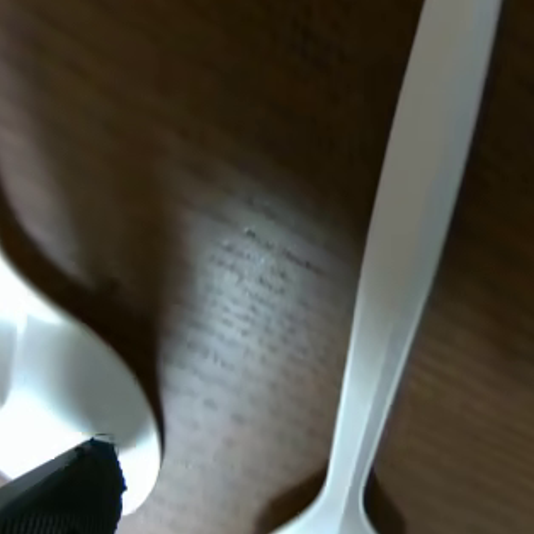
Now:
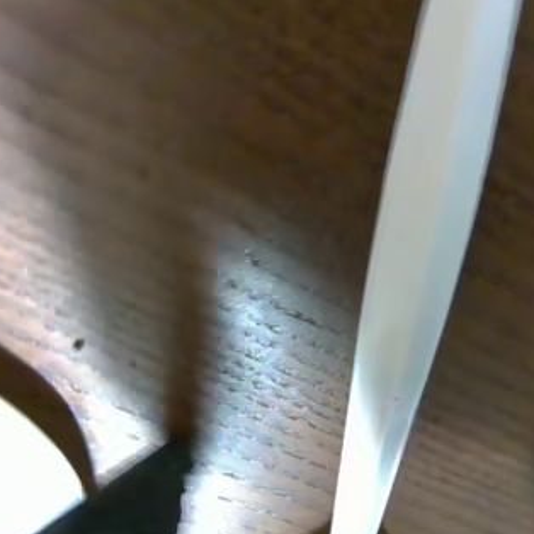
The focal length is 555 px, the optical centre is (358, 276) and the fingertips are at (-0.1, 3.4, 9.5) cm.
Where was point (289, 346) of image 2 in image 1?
[297, 293]
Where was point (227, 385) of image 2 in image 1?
[241, 329]
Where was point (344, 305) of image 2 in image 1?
[349, 260]
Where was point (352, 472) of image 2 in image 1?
[347, 417]
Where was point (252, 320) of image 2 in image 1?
[266, 268]
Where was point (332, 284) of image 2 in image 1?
[338, 239]
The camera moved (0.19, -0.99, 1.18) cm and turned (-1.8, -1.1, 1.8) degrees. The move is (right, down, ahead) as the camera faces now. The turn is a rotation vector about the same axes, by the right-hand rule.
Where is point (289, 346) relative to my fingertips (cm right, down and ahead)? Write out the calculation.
In image 1: (297, 293)
Lens distortion: small
Corrected for the turn = (297, 293) rotated by (1.8, 1.1, -1.8) degrees = (308, 277)
Disparity in y = 277 - 346 = -69 px
Pixels from centre = 277 - 276 = 1 px
Depth = (focal length * move down - pixels from centre * move ahead) / disparity = (555 * (-0.99) - 1 * 1.18) / (-69) = (-549.45 - 1.18) / (-69) = -550.63 / (-69) = 8.0 cm
Right of the camera = (x - centre x) * depth / focal length = (289 - 358) * 8.0 / 555 = -1.0 cm
Down from the camera = (y - centre y) * depth / focal length = (346 - 276) * 8.0 / 555 = 1.0 cm
Offset = (right, down, depth) - fingertips = (-1.0, 1.0, 8.0) - (-0.1, 3.4, 9.5) = (-0.9, -2.4, -1.5) cm
Between the fingers? no
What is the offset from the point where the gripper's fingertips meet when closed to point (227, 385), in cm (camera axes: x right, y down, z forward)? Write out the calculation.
In image 1: (241, 329)
Lens distortion: small
Corrected for the turn = (241, 329) rotated by (1.8, 1.1, -1.8) degrees = (254, 315)
Disparity in y = 315 - 385 = -70 px
Pixels from centre = 315 - 276 = 39 px
Depth = (focal length * move down - pixels from centre * move ahead) / disparity = (555 * (-0.99) - 39 * 1.18) / (-70) = (-549.45 - 46.02) / (-70) = -595.47 / (-70) = 8.5 cm
Right of the camera = (x - centre x) * depth / focal length = (227 - 358) * 8.5 / 555 = -2.0 cm
Down from the camera = (y - centre y) * depth / focal length = (385 - 276) * 8.5 / 555 = 1.7 cm
Offset = (right, down, depth) - fingertips = (-2.0, 1.7, 8.5) - (-0.1, 3.4, 9.5) = (-1.9, -1.7, -1.0) cm
Between the fingers? no
